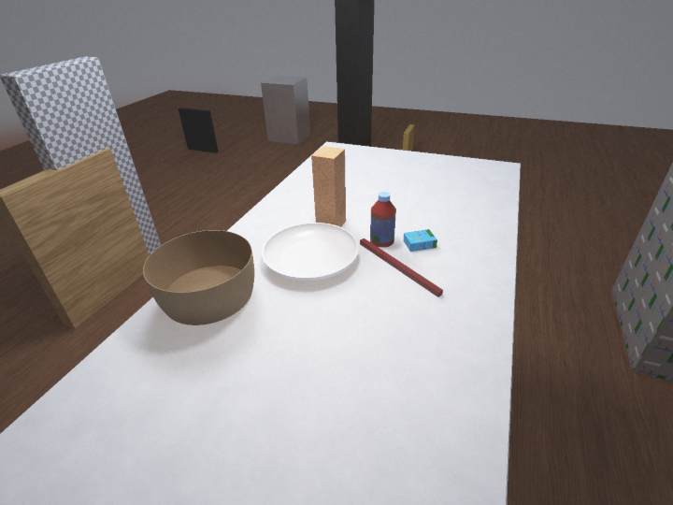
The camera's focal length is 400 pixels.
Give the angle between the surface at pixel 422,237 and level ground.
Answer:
Approximately 1 deg.
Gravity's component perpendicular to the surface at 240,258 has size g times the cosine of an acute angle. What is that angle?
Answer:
Approximately 80 deg.
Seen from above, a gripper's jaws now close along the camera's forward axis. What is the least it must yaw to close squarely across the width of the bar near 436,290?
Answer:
Approximately 53 deg.
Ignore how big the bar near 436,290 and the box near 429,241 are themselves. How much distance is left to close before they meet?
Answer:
Approximately 0.064 m.
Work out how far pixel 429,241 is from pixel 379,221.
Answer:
Approximately 0.142 m.
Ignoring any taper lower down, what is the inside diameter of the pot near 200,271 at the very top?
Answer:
Approximately 0.223 m.
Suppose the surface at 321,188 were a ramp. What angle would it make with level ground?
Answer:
Approximately 90 deg.
